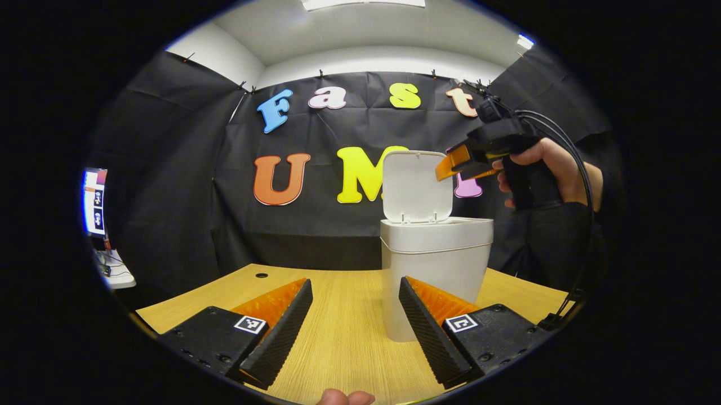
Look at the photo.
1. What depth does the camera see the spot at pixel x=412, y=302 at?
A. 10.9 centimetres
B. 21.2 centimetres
A
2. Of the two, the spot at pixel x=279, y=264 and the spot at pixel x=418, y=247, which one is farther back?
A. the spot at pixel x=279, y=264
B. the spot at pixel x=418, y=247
A
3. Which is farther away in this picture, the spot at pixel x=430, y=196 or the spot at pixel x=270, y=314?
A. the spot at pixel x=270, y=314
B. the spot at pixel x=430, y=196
B
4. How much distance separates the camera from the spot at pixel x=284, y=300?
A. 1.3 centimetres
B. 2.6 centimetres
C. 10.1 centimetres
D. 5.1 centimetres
C
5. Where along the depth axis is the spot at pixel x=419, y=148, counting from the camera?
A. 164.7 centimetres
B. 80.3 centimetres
B
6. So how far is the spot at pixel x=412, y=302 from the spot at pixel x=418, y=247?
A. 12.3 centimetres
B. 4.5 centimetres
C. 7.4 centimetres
A
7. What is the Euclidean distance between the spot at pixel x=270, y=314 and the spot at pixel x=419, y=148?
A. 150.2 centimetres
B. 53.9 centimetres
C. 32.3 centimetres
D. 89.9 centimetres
D
